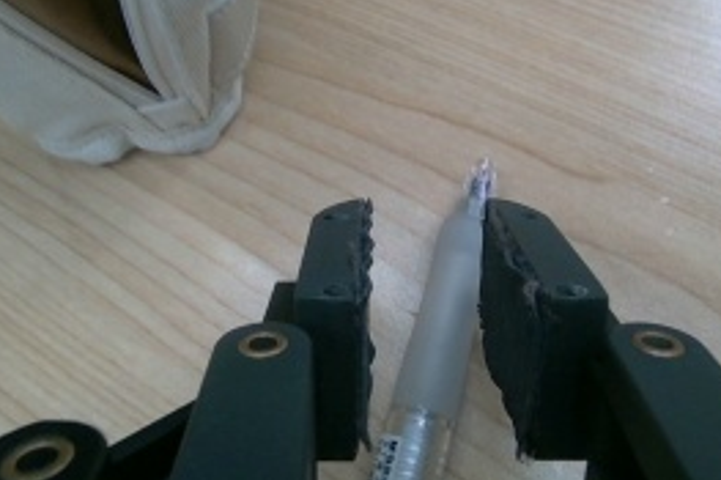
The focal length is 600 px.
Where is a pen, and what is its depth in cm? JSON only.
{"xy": [442, 327], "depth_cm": 10.8}
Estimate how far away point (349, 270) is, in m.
0.078
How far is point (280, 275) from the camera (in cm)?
12.4
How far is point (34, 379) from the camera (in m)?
0.116
